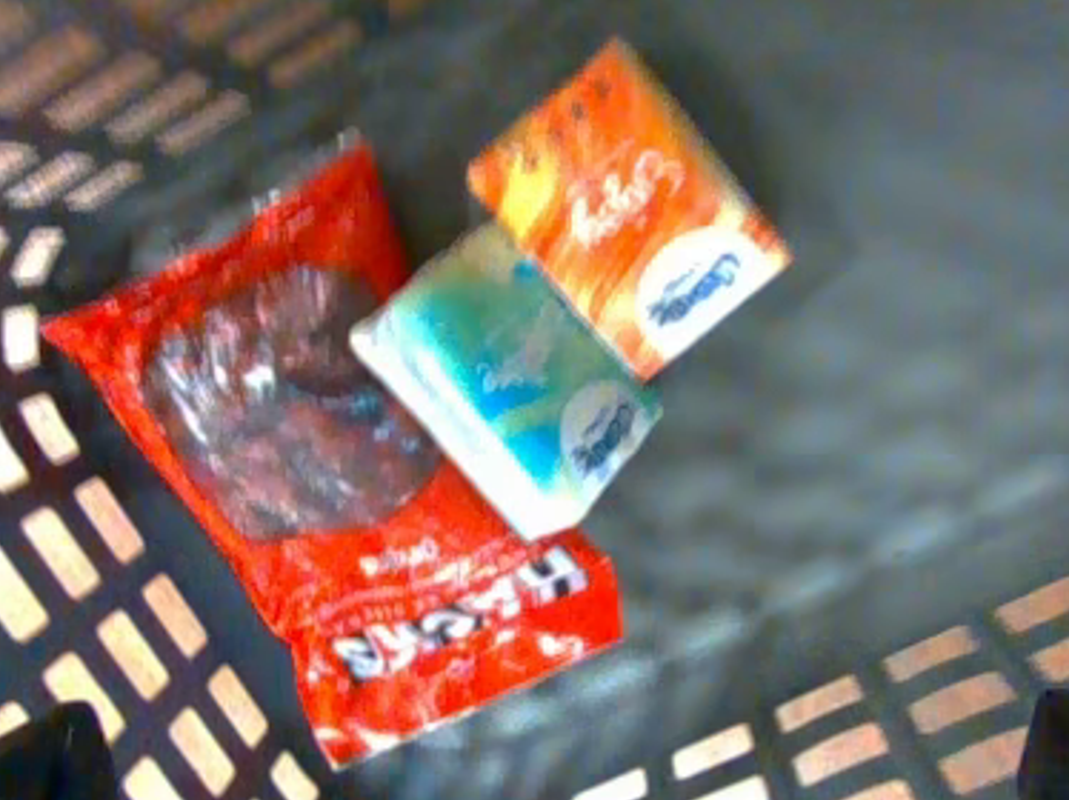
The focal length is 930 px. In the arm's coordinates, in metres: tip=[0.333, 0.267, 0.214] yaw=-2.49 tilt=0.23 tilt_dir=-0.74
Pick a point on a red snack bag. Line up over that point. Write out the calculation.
Red snack bag: pixel (430, 610)
Where the gripper would land: (593, 437)
Error right in the image ≈ -0.048 m
Error up in the image ≈ -0.059 m
Image right, in the arm's axes = (cos(yaw), sin(yaw)) = (cos(-2.49), sin(-2.49)) = (-0.795, -0.606)
Image up, in the arm's axes = (-sin(yaw), cos(yaw)) = (0.606, -0.795)
Move = error right * image right + error up * image up = -0.048 * (-0.795, -0.606) + (-0.059) * (0.606, -0.795) = (0.002, 0.076) m
Goal = tip + move = (0.333, 0.267) + (0.002, 0.076) = (0.335, 0.343) m
Length of the move = sqrt(0.002^2 + 0.076^2) = 0.076 m
Lined up to begin with (within 0.02 m)? 0.076 >= 0.02, so no
